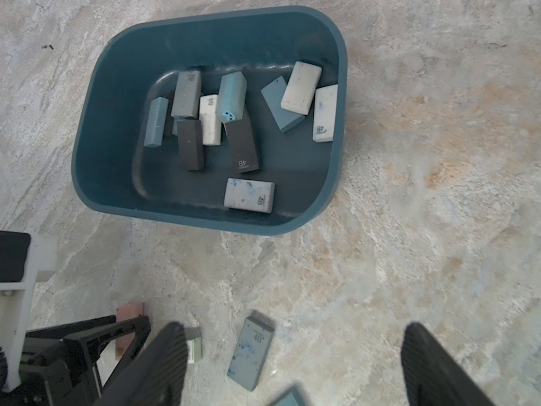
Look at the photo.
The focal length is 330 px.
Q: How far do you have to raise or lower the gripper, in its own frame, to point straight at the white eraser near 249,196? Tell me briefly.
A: You'd move 0.070m down.
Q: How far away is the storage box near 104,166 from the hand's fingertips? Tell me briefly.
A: Around 0.290m to the storage box near 104,166.
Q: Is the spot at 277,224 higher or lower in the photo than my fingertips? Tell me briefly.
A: In the photo, the spot at 277,224 appears higher than the fingertips.
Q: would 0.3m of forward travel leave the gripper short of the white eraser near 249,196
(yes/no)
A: No.
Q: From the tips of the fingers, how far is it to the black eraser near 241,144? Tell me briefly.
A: The black eraser near 241,144 is 0.211m away.
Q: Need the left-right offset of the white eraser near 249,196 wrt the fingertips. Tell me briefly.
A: Probably 0.043m to the left.
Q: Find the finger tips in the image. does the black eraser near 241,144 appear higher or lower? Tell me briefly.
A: The black eraser near 241,144 is higher in the image.
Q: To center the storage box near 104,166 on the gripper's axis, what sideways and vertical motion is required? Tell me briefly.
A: Shift 0.187m to the left and 0.061m down.
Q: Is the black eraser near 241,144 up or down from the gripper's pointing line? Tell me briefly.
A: The gripper should go down.
